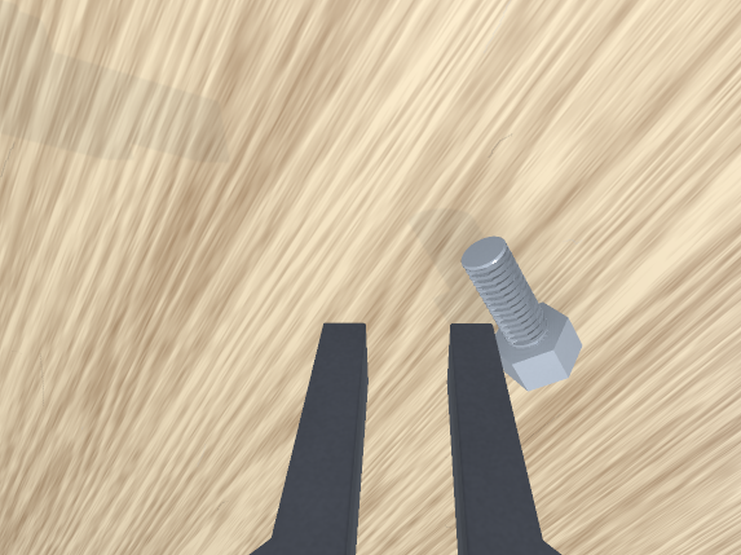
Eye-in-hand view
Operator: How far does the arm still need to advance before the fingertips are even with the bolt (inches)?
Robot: 1.5 in.
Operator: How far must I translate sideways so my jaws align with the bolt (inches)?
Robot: 1.1 in right.
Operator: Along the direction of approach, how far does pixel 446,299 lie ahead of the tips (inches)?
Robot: 2.1 in.
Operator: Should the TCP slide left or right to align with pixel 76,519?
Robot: Left.
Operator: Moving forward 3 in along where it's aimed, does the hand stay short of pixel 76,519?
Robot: Nope.
